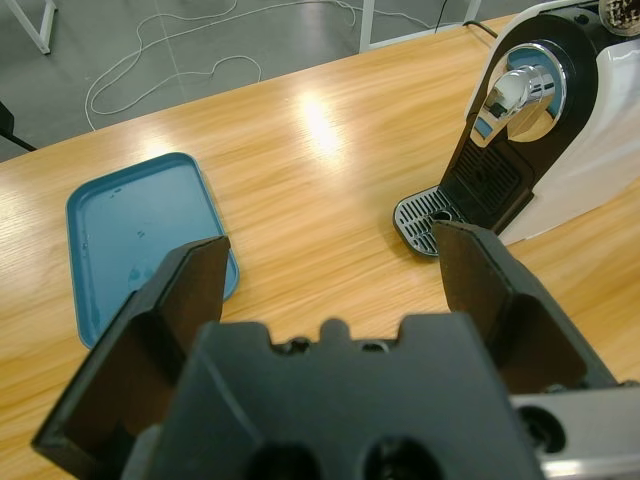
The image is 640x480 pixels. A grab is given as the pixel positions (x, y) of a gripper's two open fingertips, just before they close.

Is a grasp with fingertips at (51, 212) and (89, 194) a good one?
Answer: No

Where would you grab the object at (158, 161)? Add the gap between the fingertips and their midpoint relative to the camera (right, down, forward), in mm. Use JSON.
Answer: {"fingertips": [[60, 239], [92, 236]], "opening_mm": 40, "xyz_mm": [-306, -26, 359]}

